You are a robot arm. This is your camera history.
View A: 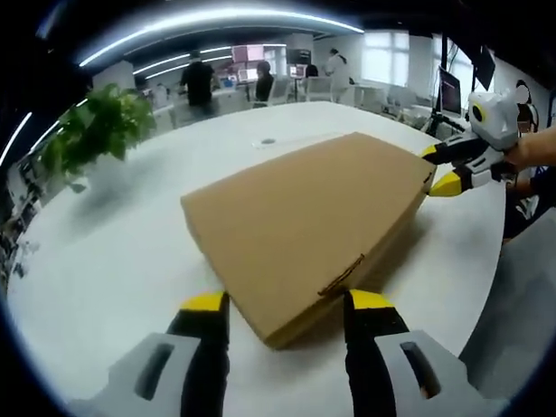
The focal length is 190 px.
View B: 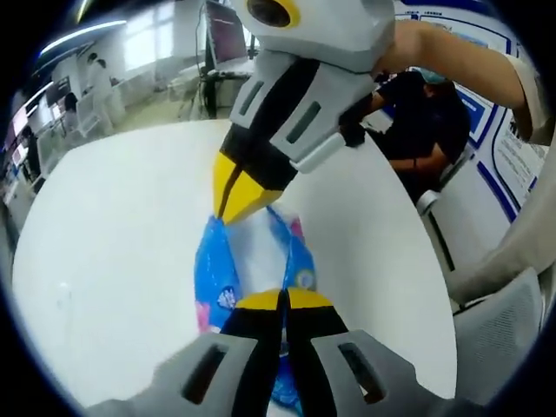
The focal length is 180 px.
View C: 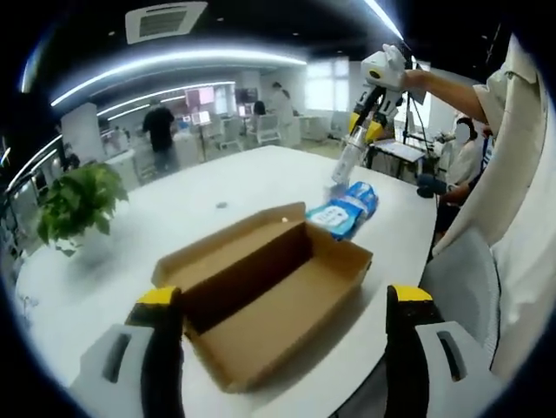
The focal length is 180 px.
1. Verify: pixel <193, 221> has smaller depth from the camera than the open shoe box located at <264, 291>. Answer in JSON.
{"estimate": false}
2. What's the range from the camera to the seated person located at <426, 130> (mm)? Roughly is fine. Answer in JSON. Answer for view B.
{"estimate_mm": 563}
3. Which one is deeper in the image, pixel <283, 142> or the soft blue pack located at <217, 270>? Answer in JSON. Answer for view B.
{"estimate": "soft blue pack located at <217, 270>"}
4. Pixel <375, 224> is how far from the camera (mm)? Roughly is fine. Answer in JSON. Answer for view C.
{"estimate_mm": 483}
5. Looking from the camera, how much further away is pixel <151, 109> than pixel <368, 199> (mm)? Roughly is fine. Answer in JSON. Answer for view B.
{"estimate_mm": 2027}
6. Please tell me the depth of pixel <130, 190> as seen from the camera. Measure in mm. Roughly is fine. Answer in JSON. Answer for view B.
{"estimate_mm": 229}
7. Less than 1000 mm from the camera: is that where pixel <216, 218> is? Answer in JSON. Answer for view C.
{"estimate": true}
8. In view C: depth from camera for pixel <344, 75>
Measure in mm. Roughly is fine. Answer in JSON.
{"estimate_mm": 3949}
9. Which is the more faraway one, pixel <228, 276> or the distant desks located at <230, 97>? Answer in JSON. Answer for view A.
{"estimate": "distant desks located at <230, 97>"}
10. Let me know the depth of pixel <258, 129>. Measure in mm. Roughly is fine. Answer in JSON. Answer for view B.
{"estimate_mm": 103}
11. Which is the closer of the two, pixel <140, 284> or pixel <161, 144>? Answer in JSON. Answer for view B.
{"estimate": "pixel <140, 284>"}
